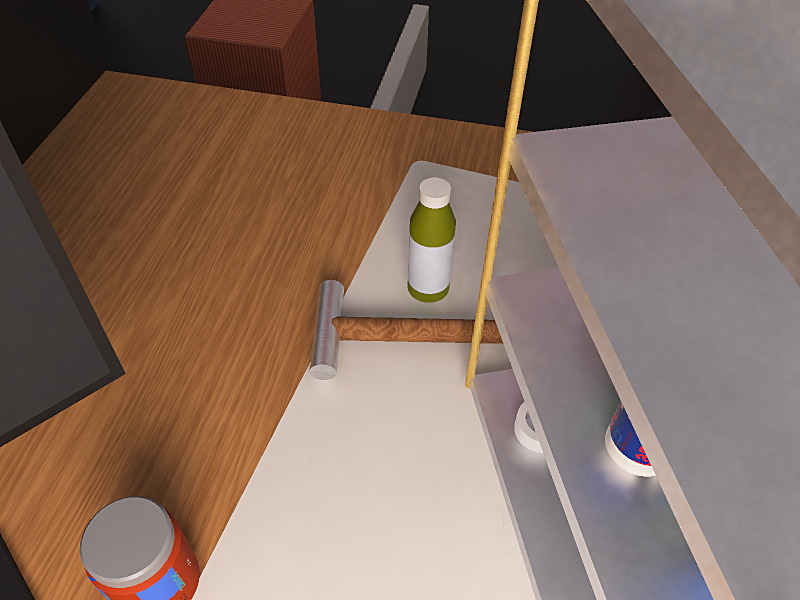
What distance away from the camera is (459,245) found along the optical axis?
83.1 centimetres

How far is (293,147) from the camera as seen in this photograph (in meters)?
0.946

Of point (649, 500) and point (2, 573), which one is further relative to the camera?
point (2, 573)

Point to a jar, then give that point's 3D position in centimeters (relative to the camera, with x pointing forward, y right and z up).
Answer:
[138,552], at (49.6, -18.3, -17.7)

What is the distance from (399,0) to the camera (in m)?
2.611

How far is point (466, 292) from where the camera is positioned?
78.4cm

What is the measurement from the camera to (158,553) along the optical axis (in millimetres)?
496

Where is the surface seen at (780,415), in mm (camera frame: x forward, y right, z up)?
(337, 181, -55)

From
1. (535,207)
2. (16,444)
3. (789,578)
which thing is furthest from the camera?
(16,444)

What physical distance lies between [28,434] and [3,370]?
0.245m

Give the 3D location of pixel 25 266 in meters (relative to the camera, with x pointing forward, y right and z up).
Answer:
(0.418, -0.221, 0.020)

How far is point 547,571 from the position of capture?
1.875ft

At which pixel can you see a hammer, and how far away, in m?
[379,330], 0.720 m

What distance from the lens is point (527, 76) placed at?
2301 mm

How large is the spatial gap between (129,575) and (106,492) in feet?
0.531

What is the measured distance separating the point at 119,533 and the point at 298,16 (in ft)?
5.255

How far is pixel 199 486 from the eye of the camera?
63.3 centimetres

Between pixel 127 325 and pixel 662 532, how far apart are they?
0.558 meters

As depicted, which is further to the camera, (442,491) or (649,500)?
(442,491)
